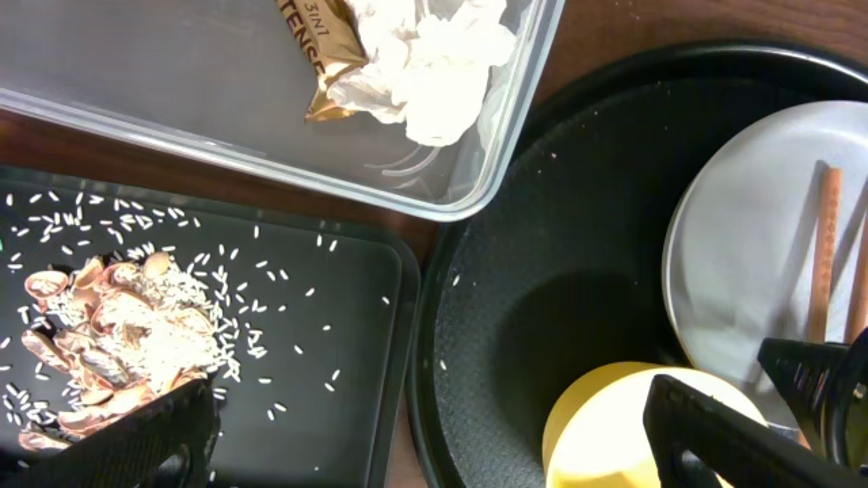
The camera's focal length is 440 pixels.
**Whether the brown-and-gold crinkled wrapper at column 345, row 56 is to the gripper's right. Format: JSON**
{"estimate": false}

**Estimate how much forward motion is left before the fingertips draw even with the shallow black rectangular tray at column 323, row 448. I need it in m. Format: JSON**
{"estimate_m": 0.108}

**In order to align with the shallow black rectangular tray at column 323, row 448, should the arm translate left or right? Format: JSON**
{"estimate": "left"}

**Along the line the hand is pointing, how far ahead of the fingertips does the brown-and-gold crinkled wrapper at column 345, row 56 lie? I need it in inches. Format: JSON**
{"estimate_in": 6.4}

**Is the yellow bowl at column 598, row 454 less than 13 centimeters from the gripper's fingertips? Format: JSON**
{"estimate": false}

